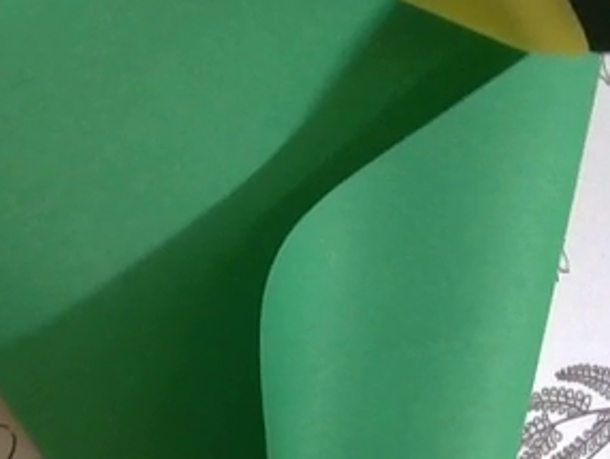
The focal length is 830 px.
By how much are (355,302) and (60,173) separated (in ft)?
0.12

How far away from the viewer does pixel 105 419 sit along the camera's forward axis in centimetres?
8.9

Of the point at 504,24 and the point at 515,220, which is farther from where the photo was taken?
the point at 515,220

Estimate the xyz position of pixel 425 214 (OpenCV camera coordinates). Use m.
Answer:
(0.015, -0.002, 0.103)

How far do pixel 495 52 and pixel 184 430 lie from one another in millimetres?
60

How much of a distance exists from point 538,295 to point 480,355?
1.4cm

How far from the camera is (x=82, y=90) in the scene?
0.284ft

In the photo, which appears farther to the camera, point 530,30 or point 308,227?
point 308,227

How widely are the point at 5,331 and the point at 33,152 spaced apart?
0.062 feet

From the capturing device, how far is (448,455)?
10.6 centimetres

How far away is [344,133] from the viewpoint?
99 mm

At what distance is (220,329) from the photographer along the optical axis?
0.308ft

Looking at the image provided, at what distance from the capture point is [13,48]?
8.3 centimetres

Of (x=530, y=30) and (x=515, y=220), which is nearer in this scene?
(x=530, y=30)

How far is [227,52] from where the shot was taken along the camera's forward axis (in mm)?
93

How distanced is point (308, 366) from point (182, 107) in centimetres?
3.3

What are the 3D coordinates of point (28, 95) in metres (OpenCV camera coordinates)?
(-0.028, -0.014, 0.084)

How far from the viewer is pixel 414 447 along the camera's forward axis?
10.4cm

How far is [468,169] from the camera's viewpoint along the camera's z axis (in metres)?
0.10

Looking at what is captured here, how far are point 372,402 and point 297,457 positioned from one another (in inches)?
0.45

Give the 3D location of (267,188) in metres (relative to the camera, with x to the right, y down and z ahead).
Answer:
(-0.004, -0.005, 0.096)
